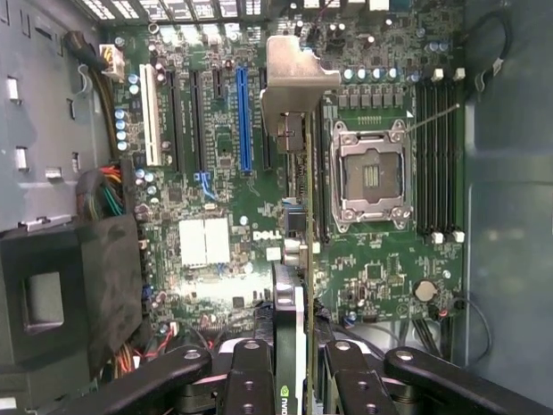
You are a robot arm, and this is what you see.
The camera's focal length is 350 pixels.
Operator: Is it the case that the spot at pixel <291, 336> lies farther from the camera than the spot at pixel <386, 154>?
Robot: no
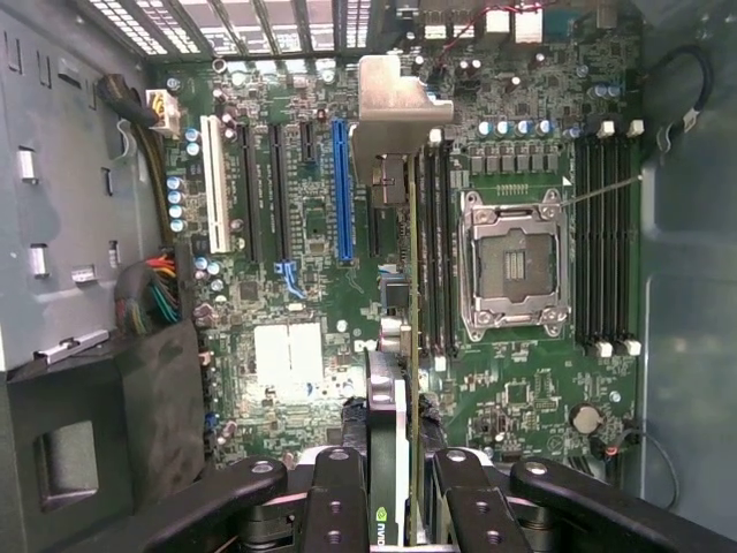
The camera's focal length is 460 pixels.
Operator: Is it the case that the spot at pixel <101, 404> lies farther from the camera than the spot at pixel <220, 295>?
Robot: no
